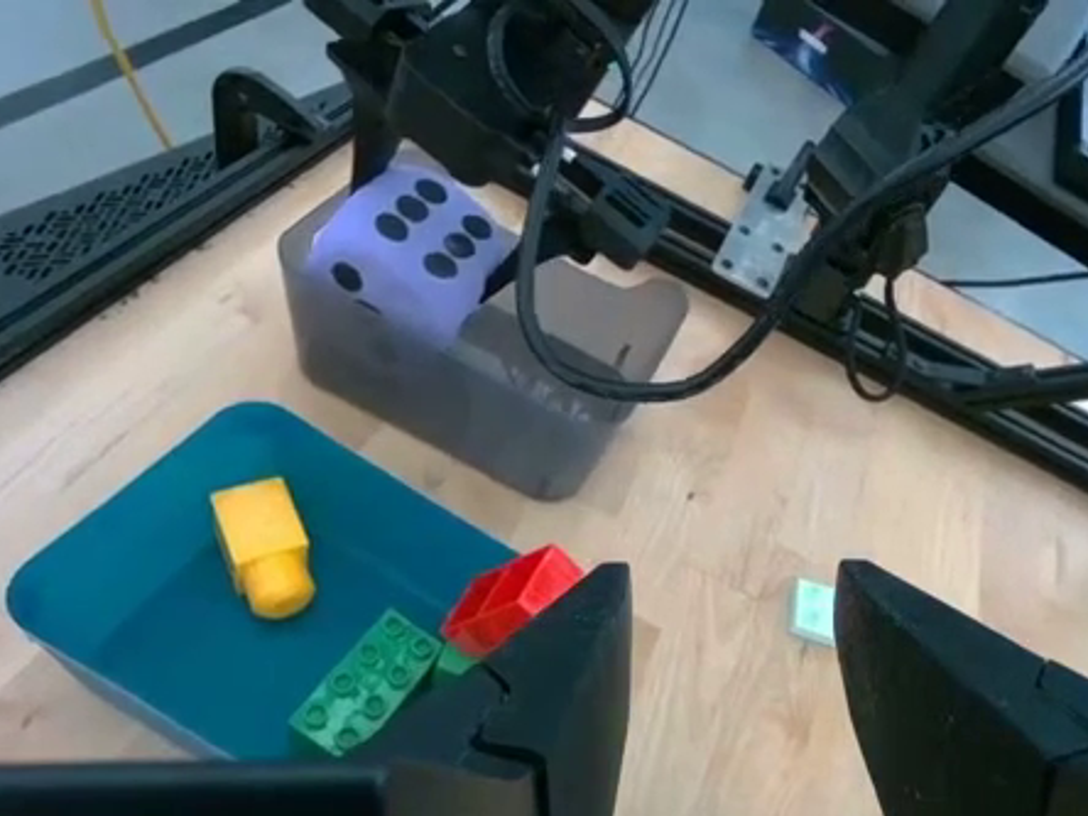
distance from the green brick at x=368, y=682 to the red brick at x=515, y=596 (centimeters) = 8.4
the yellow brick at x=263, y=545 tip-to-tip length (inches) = 2.5
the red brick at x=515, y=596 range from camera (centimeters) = 30.6
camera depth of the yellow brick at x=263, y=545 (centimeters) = 34.2
